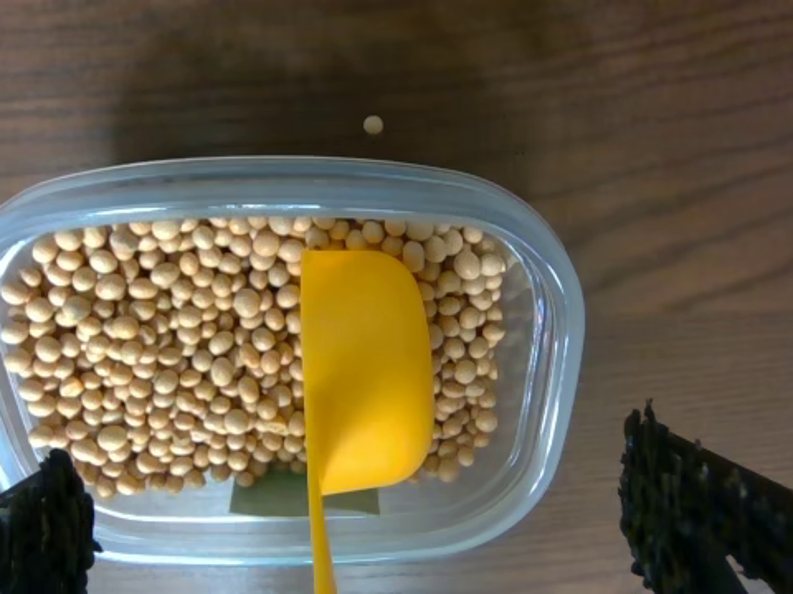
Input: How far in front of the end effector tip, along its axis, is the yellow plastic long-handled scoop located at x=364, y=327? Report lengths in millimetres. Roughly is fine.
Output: 46
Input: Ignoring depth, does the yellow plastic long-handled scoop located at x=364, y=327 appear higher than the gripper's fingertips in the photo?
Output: yes
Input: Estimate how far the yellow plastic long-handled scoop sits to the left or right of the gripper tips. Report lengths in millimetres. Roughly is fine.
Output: right by 7
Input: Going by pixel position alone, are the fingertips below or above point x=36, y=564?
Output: above
